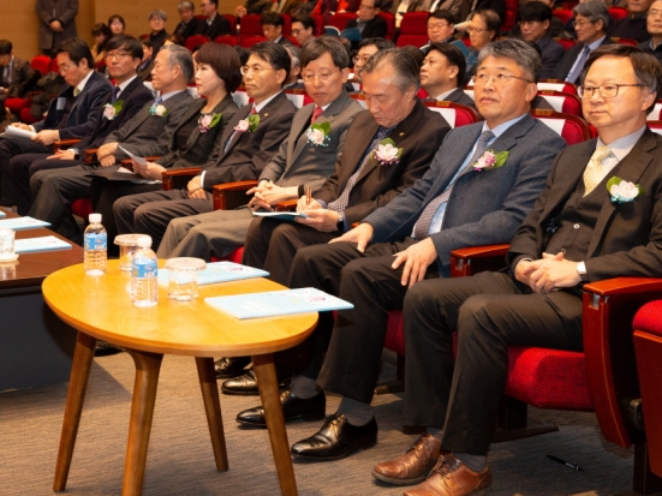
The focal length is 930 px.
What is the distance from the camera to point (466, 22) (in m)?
8.04

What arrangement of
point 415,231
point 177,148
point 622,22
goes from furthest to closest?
point 622,22 > point 177,148 > point 415,231

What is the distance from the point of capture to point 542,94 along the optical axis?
432 cm

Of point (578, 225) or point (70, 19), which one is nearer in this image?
point (578, 225)

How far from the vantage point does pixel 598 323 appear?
2.24m

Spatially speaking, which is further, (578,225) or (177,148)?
(177,148)

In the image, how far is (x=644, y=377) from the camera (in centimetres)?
218

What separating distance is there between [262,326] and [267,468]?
753mm

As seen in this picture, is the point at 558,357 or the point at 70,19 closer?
the point at 558,357

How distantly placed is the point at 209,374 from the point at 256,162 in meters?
1.85

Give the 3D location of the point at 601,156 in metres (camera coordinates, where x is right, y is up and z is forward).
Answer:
(0.77, 0.26, 2.64)

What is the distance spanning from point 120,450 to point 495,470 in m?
1.08

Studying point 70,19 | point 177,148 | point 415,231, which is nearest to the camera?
point 415,231

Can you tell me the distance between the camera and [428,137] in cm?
327

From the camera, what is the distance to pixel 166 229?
395cm

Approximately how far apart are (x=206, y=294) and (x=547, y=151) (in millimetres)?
1202

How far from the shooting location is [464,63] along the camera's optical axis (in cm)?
443

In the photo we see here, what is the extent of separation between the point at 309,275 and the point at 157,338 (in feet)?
3.58

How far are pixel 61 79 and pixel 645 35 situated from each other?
6.03m

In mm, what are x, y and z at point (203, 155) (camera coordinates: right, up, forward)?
(-633, 460, 4639)

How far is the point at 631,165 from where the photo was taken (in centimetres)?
252

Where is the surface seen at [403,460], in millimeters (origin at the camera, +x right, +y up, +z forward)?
(194, -573, 2510)

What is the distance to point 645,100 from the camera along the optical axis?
8.48 feet
